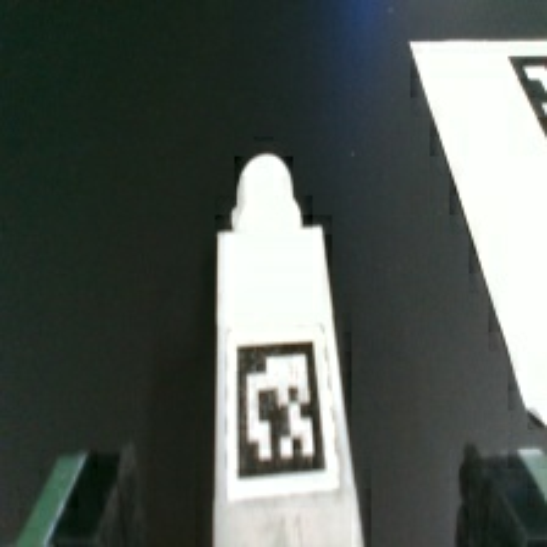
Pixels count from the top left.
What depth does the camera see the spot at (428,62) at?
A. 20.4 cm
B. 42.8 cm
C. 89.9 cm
A
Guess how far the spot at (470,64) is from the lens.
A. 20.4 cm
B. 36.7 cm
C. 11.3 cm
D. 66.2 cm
A
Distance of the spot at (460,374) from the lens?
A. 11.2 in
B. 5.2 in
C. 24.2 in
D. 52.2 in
B
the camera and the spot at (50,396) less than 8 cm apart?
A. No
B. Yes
A
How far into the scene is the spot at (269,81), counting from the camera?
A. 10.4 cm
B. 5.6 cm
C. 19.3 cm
C
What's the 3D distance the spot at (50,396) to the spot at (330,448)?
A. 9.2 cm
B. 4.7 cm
A
